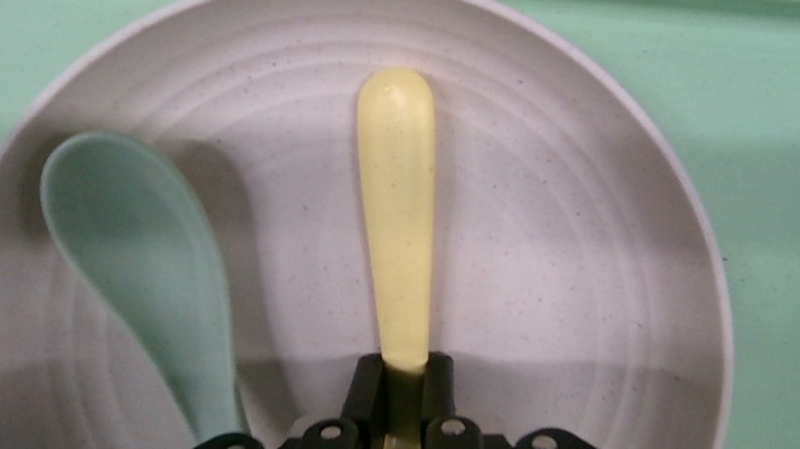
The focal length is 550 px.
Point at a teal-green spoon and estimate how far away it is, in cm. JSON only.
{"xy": [134, 256], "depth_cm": 14.2}
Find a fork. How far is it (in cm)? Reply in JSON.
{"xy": [397, 199], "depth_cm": 14.1}
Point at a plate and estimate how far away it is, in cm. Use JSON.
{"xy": [580, 270], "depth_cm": 16.0}
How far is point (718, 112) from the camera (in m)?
0.160
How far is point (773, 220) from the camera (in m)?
0.163
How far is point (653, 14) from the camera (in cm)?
15.8
